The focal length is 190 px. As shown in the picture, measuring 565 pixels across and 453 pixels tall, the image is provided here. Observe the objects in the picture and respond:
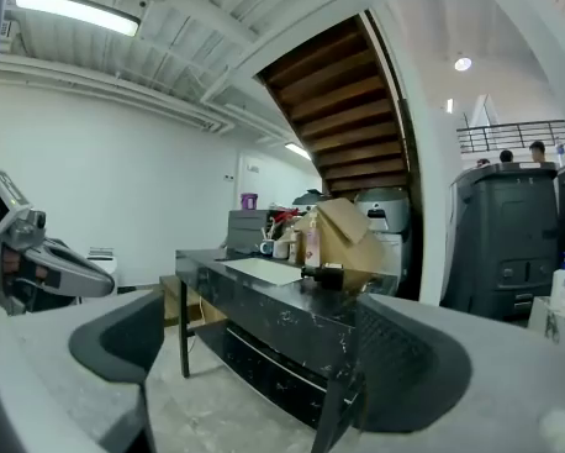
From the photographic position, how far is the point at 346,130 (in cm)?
212.3

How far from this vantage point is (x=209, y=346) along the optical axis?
0.89m

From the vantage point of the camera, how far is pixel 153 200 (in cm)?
216.4

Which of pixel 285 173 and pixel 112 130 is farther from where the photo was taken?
pixel 285 173

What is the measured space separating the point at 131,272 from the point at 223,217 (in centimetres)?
161.3

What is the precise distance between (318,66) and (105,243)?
322.8 centimetres

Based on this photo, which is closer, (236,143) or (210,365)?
(210,365)

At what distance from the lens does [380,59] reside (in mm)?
1284

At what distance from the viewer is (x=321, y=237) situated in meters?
0.92

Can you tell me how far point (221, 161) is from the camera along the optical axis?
2898mm

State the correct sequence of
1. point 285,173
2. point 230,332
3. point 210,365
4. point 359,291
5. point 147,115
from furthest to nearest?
point 285,173, point 147,115, point 210,365, point 230,332, point 359,291

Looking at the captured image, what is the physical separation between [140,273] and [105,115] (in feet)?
7.17

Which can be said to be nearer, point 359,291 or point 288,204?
point 359,291

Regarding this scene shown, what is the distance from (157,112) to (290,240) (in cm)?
270.7

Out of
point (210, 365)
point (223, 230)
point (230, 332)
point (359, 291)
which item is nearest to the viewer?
point (359, 291)

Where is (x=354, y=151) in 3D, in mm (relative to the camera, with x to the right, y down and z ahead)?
(983, -981, 2314)

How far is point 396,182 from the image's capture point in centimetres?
238.1

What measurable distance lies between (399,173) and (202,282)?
2.69 meters

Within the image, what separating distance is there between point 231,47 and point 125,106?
1.67 meters

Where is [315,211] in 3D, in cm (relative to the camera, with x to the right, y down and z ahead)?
(16.1, -7.1, 91.4)

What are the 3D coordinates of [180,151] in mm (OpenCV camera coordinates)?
(-1510, -1109, 2384)

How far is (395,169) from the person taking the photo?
220.9 centimetres

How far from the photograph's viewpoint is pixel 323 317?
15.49 inches
